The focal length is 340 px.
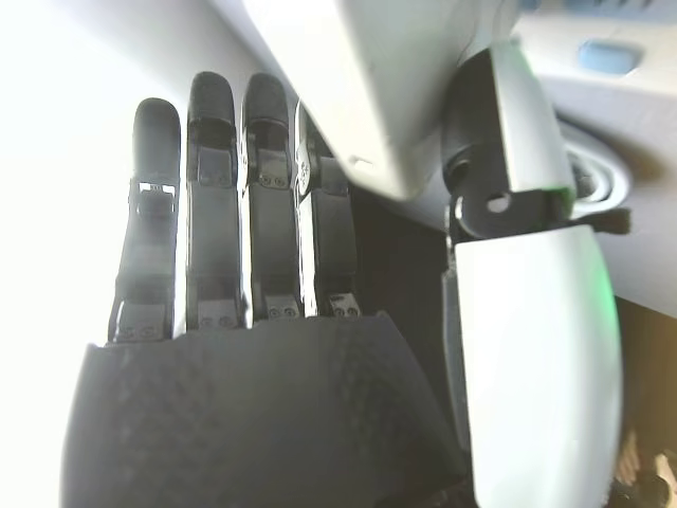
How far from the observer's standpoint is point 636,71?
0.378 ft

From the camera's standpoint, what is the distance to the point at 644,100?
16.8 cm

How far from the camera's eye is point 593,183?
8.68 inches

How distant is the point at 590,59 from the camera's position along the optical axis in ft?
0.394

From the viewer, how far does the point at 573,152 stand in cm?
20.3

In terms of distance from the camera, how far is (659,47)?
0.339 feet

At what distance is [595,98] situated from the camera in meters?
0.183

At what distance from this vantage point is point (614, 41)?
4.34 inches

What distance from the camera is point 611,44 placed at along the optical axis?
0.366 ft
